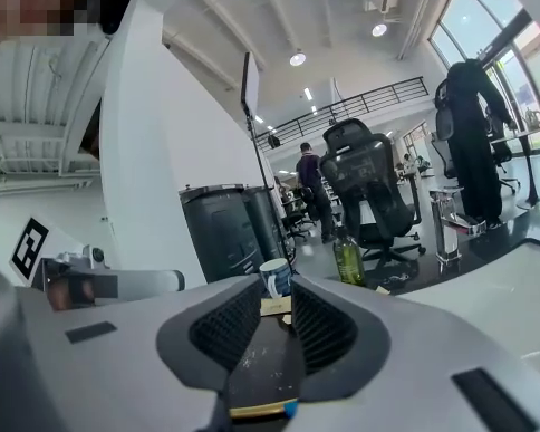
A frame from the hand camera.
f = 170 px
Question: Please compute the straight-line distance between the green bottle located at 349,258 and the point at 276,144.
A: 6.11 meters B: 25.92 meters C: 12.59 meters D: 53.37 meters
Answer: A

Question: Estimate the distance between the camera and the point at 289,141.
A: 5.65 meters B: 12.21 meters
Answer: A

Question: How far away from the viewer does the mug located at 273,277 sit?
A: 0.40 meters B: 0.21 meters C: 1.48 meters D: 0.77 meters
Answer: A

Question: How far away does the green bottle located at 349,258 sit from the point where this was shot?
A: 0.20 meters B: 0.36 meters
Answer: B

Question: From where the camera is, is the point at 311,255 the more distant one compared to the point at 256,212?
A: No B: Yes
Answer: B

